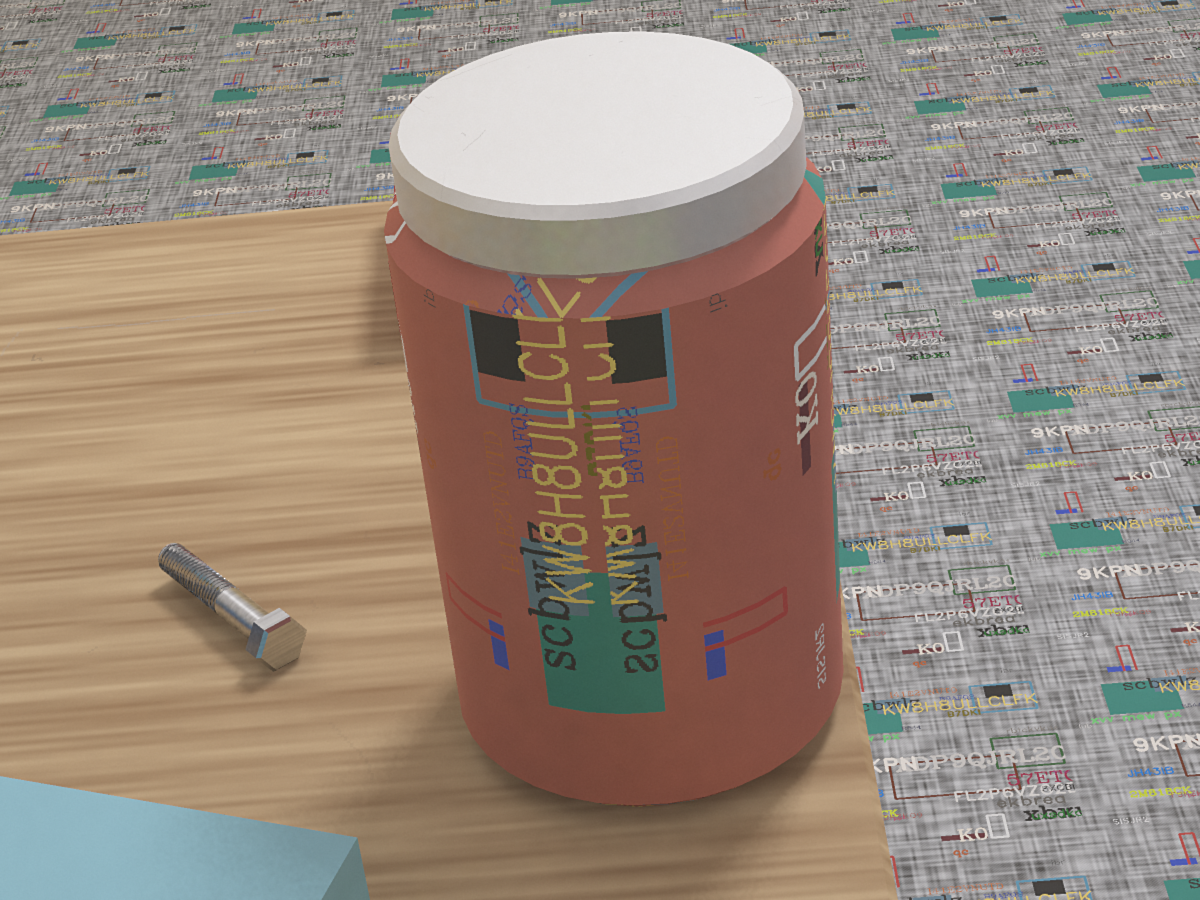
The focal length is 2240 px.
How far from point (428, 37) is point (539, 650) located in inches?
108.48

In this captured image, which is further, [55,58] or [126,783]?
[55,58]

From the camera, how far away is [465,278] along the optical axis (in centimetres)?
41.2

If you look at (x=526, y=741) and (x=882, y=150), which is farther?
(x=882, y=150)

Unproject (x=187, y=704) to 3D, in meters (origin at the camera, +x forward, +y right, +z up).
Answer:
(0.518, -0.095, -0.059)

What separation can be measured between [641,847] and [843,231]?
2131mm

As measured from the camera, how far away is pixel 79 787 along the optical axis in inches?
19.58

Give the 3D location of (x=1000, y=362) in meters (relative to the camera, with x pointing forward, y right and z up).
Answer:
(2.293, 0.410, 0.090)

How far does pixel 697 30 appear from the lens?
306.4cm

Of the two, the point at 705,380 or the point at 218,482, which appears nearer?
the point at 705,380

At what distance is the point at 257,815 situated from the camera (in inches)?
19.07

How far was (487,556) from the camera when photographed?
0.45 meters

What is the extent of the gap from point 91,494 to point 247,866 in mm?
206

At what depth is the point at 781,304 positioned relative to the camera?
1.371 feet

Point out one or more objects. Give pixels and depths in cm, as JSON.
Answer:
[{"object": "jar", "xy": [624, 409], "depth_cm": 41.3}]

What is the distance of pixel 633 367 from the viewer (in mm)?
408

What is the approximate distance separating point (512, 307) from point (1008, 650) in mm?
1561

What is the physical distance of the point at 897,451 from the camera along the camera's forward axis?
7.137 ft
